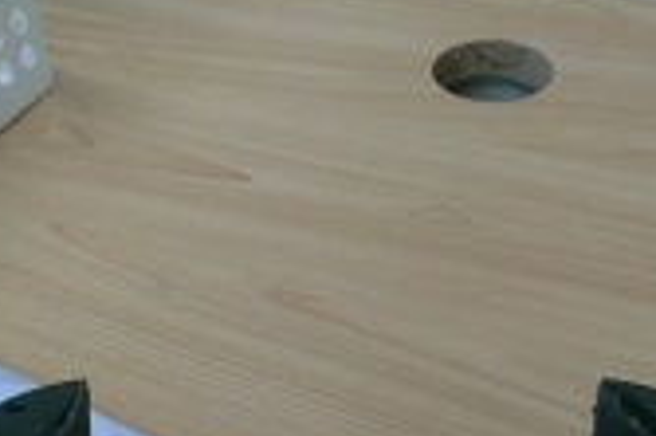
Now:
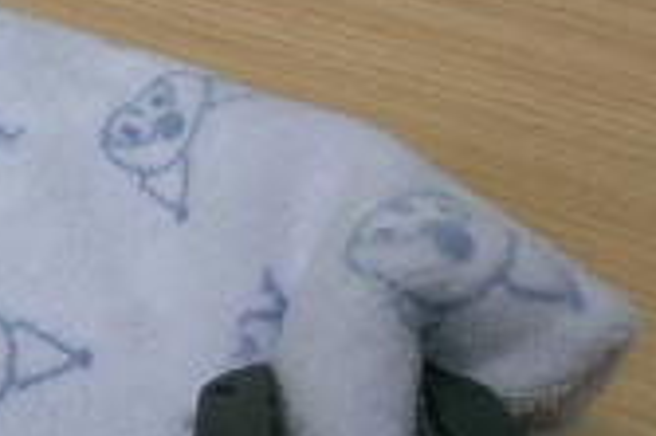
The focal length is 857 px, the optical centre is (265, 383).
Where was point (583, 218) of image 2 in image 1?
out of view
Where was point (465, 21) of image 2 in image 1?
[320, 368]
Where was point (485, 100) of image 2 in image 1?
[329, 428]
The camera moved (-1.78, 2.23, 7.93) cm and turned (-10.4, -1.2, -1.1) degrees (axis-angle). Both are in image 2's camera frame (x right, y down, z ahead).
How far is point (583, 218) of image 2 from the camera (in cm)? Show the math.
Match in image 1: out of view, so can't triangulate
Depth ≈ 14.3 cm
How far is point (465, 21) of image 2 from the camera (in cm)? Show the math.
Match in image 1: (320, 368)
Lens distortion: small
Without the rotation = (320, 368) rotated by (10.4, 1.2, 1.1) degrees = (341, 211)
Parallax in y = 211 - 21 = 190 px
Pixels from centre = 211 - 383 = -172 px
Depth = (focal length * move down - pixels from centre * move ahead) / parallax = (857 * 2.23 - (-172) * 7.93) / 190 = (1911.11 - (-1363.96)) / 190 = 3275.07 / 190 = 17.2 cm
